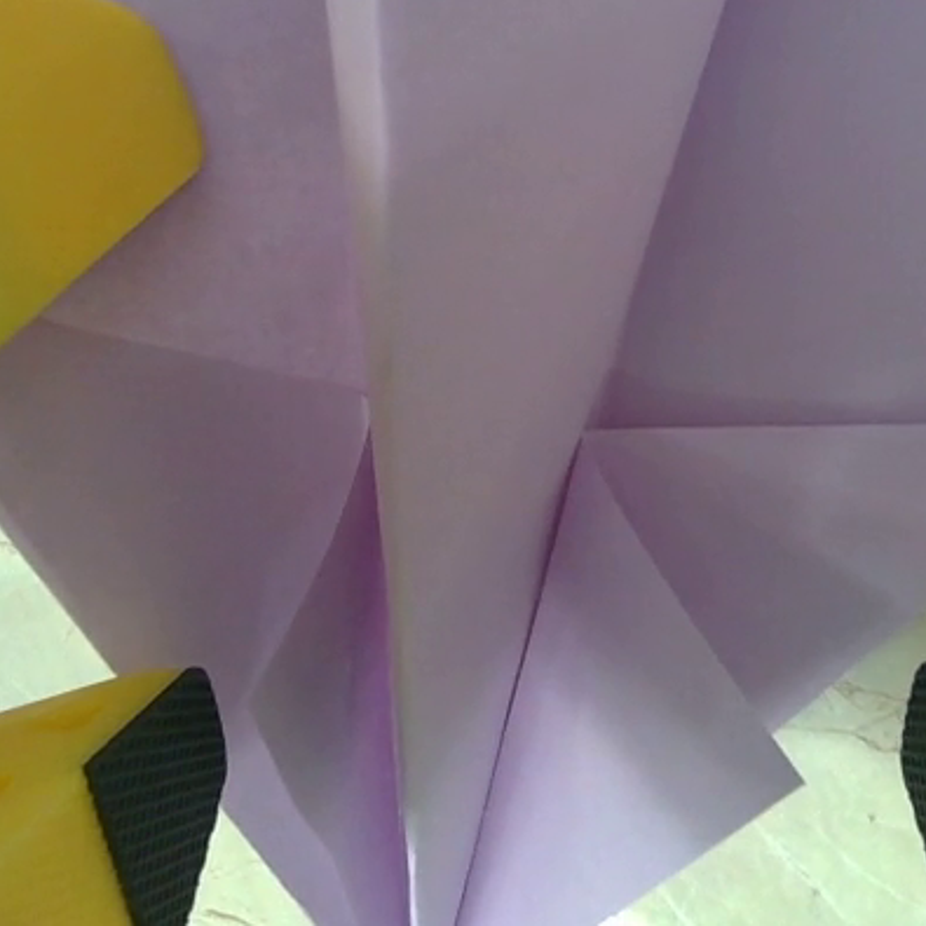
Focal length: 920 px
Euclidean distance, fingertips → the paper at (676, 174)?
A) 4.0 cm
B) 5.6 cm
B) 5.6 cm

